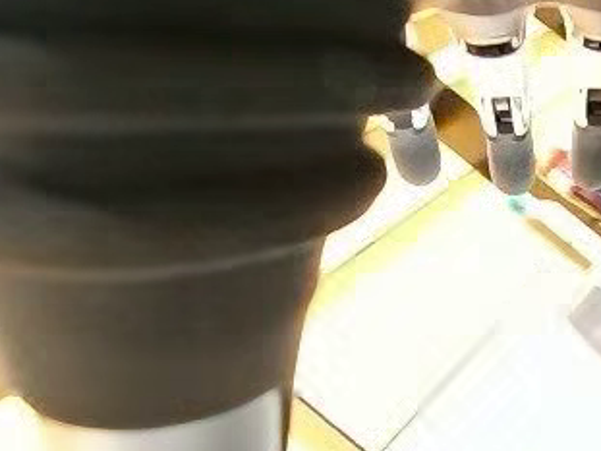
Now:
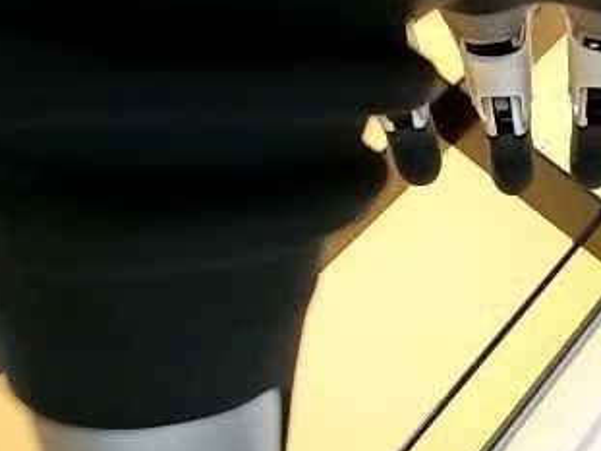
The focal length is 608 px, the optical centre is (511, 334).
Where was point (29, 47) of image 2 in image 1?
on the gripper
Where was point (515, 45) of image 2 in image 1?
on the gripper
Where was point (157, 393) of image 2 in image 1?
on the gripper
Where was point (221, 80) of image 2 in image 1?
on the gripper
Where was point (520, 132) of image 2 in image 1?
on the gripper
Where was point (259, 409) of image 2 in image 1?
on the gripper
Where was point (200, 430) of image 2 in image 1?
on the gripper
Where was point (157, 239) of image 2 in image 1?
on the gripper
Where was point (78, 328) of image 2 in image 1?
on the gripper
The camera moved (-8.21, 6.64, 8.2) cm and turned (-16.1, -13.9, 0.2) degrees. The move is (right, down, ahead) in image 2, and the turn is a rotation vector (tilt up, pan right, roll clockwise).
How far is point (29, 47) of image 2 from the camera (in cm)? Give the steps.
Match in image 1: it moves with the camera, so can't triangulate
Estimated depth ≈ 4.5 cm
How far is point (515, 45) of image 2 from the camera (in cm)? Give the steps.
Match in image 1: it moves with the camera, so can't triangulate
Estimated depth ≈ 14.5 cm
